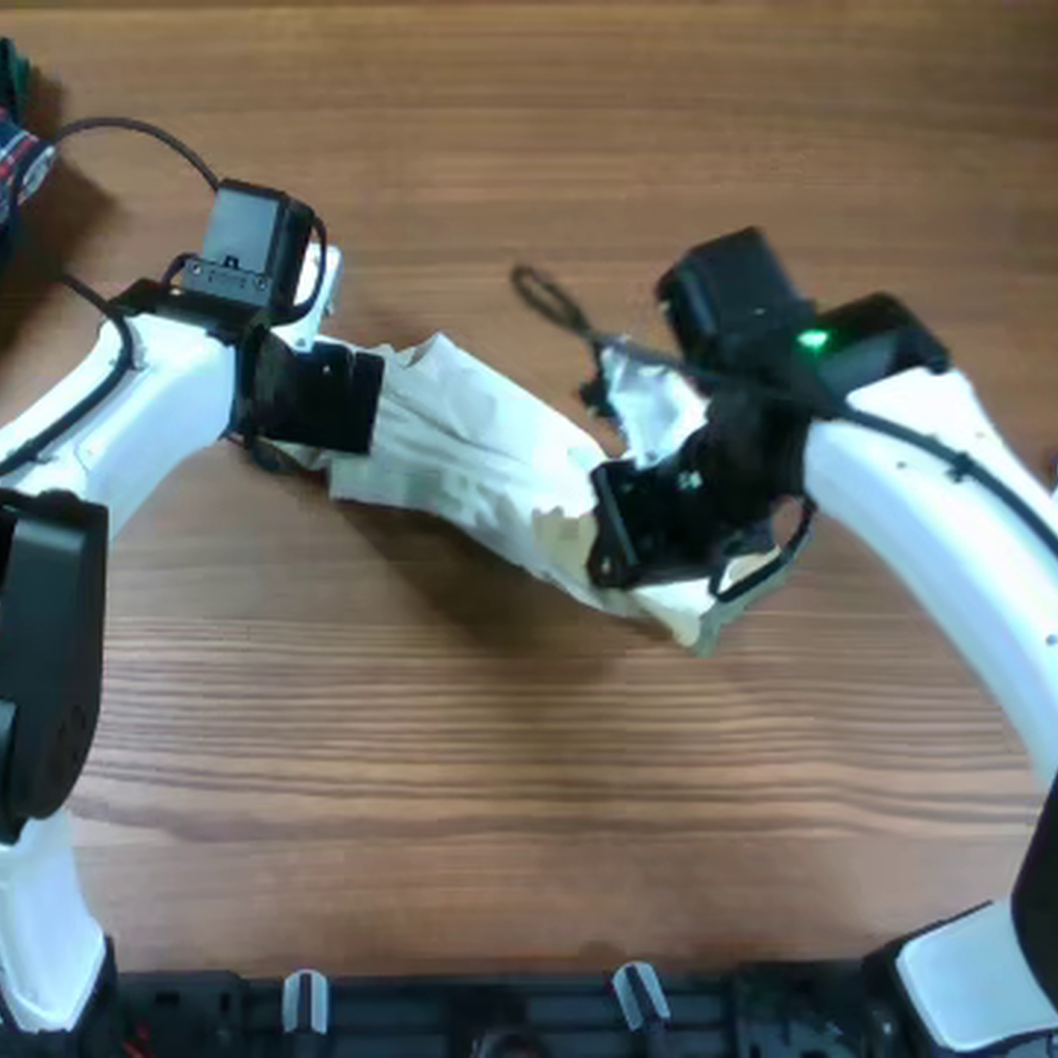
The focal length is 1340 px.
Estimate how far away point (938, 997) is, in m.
0.650
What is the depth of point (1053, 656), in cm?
45.4
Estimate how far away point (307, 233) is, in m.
0.766
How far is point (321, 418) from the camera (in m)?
0.848
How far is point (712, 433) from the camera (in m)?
0.675
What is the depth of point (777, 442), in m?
0.589
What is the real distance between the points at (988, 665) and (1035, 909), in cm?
8.7
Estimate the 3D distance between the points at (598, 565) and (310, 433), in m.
0.200
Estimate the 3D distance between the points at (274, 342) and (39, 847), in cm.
28.0
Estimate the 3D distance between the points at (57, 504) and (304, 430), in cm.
36.3
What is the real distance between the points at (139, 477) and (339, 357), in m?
0.284
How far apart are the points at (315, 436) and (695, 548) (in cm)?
26.1
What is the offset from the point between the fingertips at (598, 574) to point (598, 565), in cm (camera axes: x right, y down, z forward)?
-0.1, -0.6, -1.1
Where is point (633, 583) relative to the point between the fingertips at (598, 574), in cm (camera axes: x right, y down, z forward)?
0.7, 0.1, -9.7
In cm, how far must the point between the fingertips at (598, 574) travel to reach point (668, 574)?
9.8
